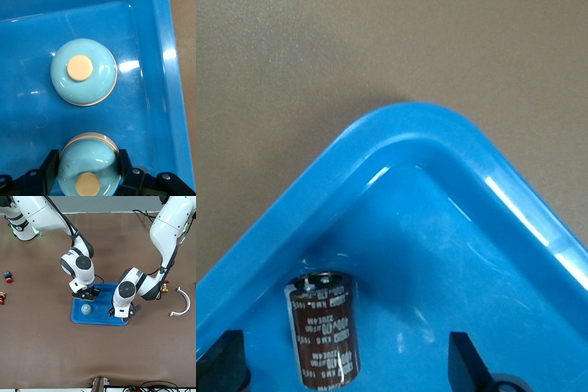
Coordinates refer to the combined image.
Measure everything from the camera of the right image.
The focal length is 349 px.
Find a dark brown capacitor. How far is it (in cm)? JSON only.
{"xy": [321, 333], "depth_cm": 14.6}
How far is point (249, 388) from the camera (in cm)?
17.0
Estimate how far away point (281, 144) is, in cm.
16.1
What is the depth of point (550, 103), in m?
0.155
